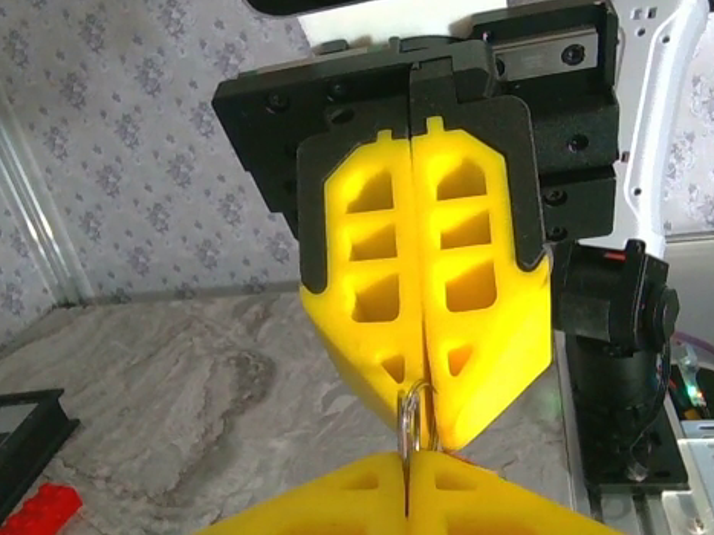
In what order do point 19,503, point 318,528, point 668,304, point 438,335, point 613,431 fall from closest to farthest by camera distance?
point 318,528 → point 438,335 → point 668,304 → point 613,431 → point 19,503

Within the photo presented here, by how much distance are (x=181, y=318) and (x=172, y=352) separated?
8.2cm

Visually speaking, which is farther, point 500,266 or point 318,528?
point 500,266

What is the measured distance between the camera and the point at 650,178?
15.84 inches

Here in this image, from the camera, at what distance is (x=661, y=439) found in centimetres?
43.4

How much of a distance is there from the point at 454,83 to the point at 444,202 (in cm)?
2.9

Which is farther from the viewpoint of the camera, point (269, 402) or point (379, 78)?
point (269, 402)

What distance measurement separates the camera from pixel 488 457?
1.535 ft

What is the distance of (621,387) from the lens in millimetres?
445

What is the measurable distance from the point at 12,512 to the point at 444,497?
1.881 ft

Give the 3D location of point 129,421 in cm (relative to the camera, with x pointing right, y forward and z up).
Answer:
(-22.7, 61.4, -15.4)

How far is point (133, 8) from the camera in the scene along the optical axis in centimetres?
76.4

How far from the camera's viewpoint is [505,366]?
113mm

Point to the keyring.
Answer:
(418, 416)

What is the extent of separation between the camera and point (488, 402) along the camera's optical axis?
0.11 meters

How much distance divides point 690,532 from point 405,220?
37.2 cm

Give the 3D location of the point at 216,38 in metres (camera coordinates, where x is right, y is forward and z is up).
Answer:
(-0.175, 0.757, 0.286)

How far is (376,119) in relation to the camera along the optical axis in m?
0.13
